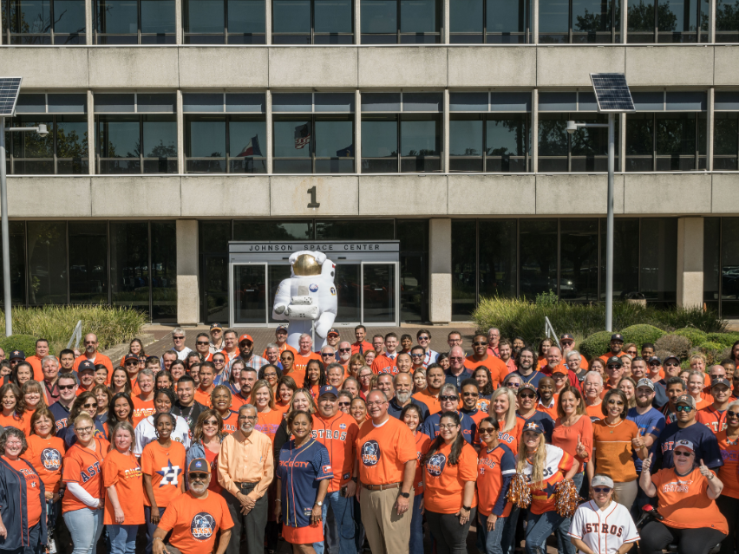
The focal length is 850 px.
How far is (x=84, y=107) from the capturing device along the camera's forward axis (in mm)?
25542

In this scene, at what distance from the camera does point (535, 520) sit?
7.36 m

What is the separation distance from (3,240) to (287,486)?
13.7 metres

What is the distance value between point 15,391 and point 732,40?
2578 cm

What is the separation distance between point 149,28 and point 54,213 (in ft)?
20.9

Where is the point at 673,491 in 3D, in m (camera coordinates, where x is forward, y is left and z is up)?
(7.20, -2.51, -1.78)

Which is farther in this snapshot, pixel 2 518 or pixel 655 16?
pixel 655 16

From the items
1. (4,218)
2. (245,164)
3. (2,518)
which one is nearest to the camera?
(2,518)

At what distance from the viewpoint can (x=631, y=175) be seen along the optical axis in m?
26.7

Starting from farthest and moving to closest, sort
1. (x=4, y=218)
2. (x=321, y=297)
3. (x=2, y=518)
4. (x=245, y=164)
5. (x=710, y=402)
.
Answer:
(x=245, y=164), (x=4, y=218), (x=321, y=297), (x=710, y=402), (x=2, y=518)

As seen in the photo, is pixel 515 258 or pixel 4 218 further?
pixel 515 258

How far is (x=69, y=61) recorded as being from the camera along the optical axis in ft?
82.9

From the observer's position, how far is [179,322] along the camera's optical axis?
26608 mm

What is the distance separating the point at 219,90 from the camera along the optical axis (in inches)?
1018

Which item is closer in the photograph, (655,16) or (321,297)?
(321,297)

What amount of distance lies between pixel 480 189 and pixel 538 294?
3.88 m

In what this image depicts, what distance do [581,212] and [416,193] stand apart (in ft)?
16.5

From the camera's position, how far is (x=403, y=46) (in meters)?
26.0

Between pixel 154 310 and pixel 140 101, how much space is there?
258 inches

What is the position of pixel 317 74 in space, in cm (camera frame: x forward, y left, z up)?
(2591, 161, 610)

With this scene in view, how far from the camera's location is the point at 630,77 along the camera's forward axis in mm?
26750

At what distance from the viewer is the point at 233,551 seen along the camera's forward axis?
7304mm

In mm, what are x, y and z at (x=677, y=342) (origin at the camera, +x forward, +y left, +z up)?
(15590, -5457, -1170)
